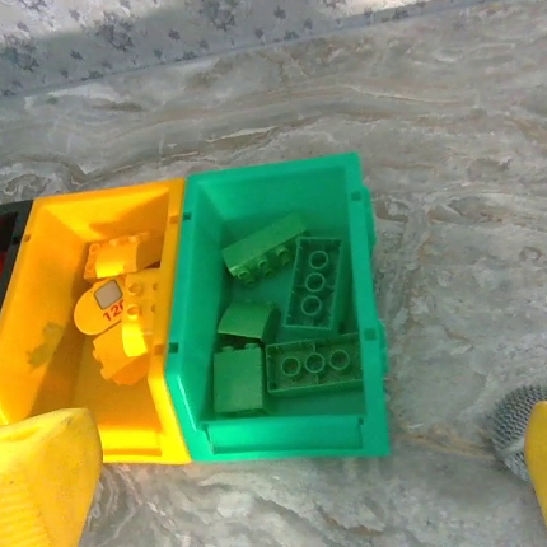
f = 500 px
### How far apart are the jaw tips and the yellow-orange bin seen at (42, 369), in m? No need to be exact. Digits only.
0.31

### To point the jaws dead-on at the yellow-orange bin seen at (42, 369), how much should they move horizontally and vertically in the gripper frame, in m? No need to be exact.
left 0.18, down 0.15

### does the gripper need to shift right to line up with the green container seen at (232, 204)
No.

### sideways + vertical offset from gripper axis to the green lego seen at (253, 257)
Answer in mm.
left 39, down 89

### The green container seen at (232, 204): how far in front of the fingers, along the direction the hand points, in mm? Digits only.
264

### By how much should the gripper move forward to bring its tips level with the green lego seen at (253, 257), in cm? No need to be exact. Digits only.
25

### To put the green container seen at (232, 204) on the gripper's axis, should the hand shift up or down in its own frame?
down

